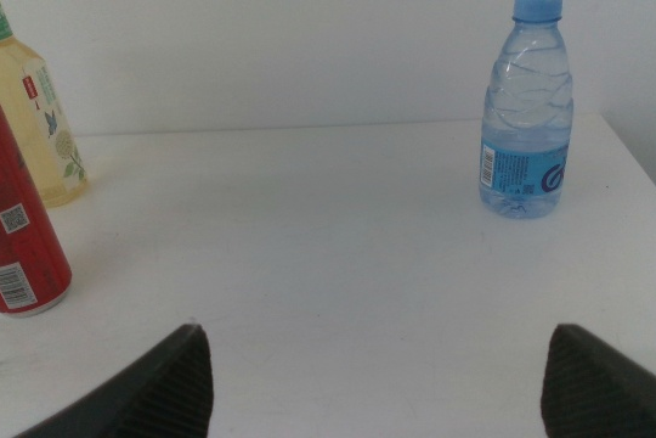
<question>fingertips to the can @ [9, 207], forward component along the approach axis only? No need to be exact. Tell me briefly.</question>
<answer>Roughly 22 centimetres.</answer>
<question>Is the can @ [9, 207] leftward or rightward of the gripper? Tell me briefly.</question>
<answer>The answer is left.</answer>
